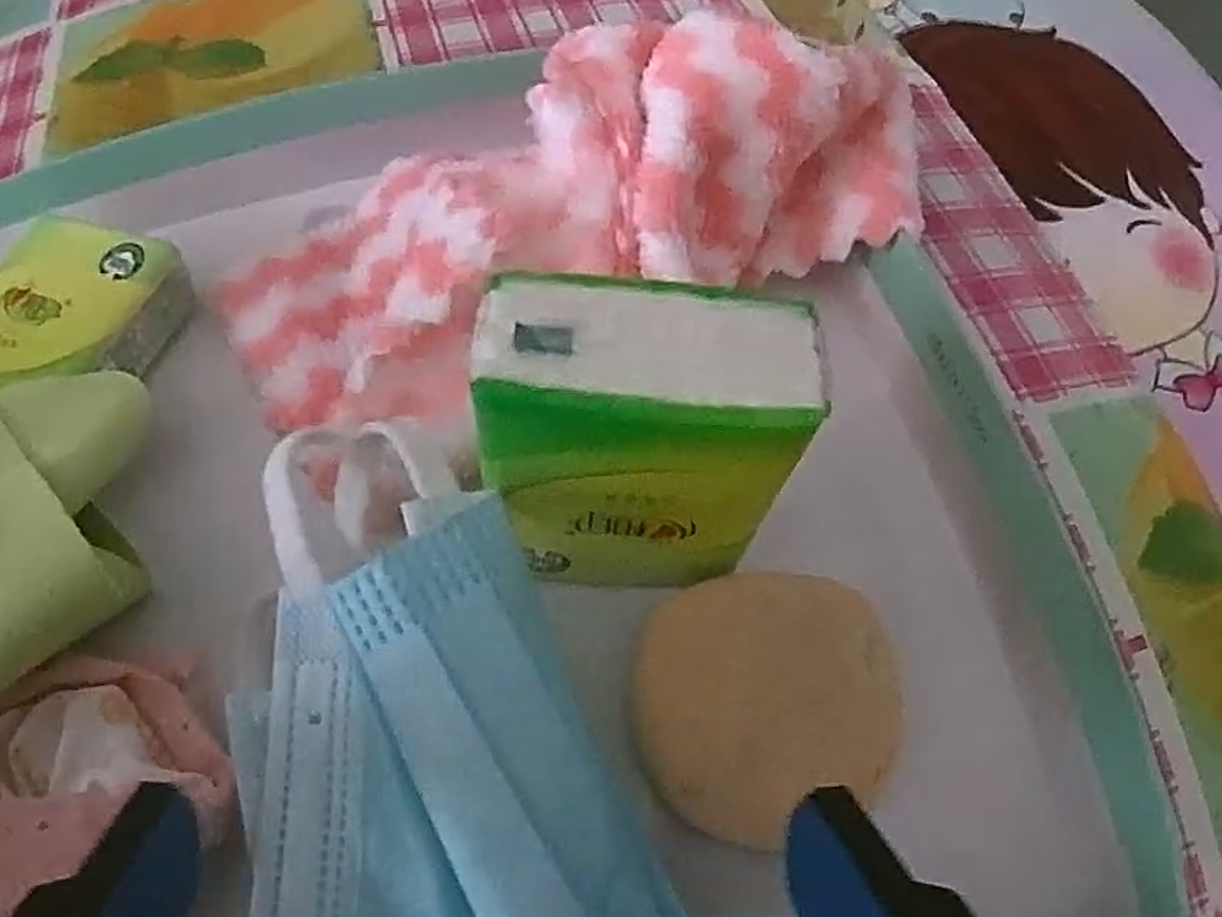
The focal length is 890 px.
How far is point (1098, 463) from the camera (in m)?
0.173
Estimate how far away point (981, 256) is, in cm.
20.3
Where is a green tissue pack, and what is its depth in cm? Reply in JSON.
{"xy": [644, 430], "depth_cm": 11.4}
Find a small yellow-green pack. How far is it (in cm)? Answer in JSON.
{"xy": [65, 300], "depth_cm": 17.5}
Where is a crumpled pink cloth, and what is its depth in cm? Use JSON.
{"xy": [36, 791], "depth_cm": 13.0}
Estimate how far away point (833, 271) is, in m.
0.188
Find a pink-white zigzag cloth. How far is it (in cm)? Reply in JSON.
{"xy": [702, 155], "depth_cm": 15.5}
